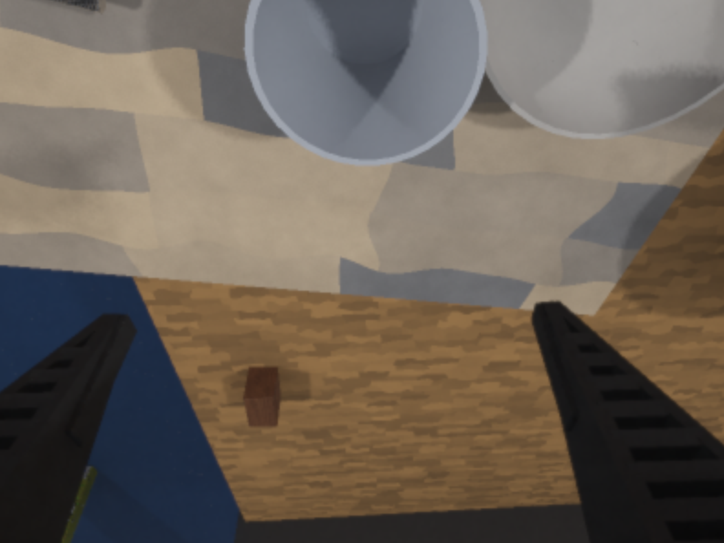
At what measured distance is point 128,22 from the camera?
249 millimetres

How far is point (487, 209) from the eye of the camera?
0.332 m

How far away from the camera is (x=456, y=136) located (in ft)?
0.962

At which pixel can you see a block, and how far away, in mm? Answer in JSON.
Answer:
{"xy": [262, 395], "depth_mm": 433}

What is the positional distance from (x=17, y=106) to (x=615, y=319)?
1.485 ft

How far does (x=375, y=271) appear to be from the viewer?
372mm

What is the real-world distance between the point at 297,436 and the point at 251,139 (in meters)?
0.358

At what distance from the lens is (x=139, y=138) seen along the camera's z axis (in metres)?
0.294

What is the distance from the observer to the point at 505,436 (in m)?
0.558

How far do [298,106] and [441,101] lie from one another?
0.063 m

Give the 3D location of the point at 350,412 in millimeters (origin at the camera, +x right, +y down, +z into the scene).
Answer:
(-11, 145, 513)

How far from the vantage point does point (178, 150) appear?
0.300m

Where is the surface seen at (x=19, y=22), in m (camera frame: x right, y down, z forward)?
(-0.168, -0.122, 0.250)

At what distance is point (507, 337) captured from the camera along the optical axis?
433 millimetres

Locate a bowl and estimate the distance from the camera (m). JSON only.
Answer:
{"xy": [637, 4], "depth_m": 0.238}

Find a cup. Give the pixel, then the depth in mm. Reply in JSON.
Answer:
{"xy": [366, 42], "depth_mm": 252}

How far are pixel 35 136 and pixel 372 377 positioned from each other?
1.050 ft
